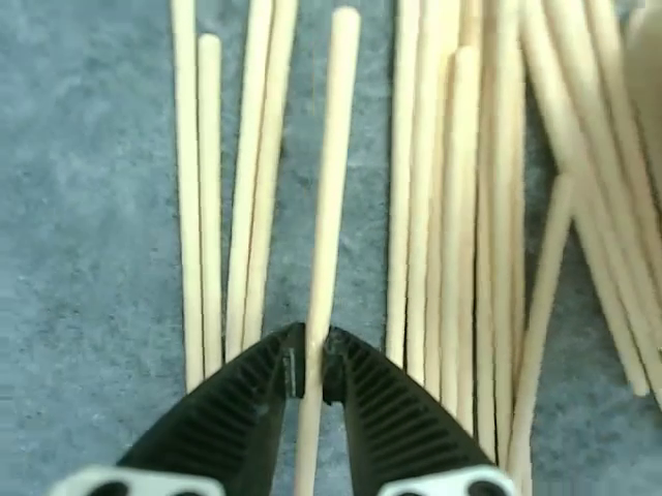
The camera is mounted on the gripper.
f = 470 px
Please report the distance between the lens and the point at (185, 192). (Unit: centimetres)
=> The point at (185, 192) sits about 13.7 cm away.
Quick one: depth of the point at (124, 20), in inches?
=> It's about 4.8 in away.
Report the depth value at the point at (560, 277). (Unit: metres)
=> 0.150 m from the camera.
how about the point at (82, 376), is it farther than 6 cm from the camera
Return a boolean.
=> True
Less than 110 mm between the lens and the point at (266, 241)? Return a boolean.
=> False
